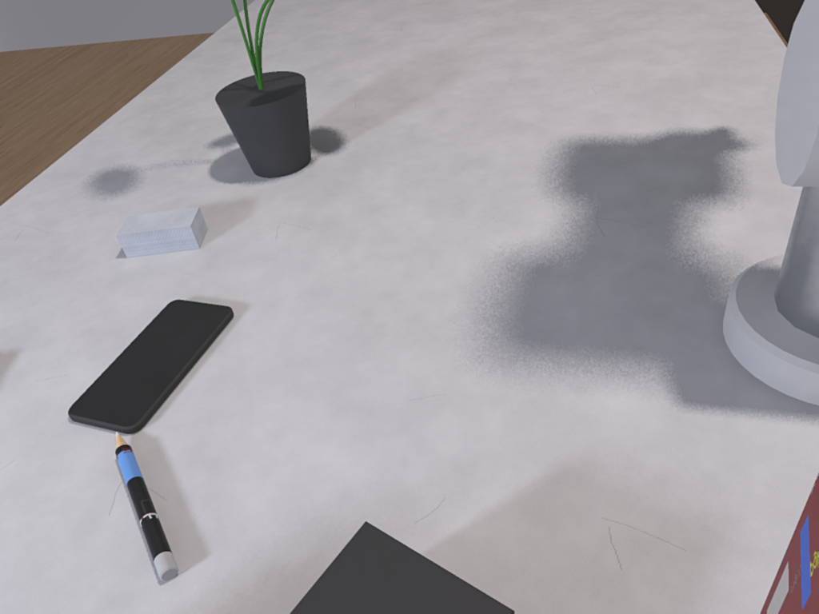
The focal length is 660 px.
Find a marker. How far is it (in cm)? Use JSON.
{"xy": [145, 512], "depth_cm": 43.1}
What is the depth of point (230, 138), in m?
0.918
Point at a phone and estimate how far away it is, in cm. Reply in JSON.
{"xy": [150, 367], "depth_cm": 54.8}
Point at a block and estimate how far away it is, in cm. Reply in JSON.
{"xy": [162, 233], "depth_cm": 68.7}
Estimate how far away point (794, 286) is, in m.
0.435
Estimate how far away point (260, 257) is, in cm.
67.1
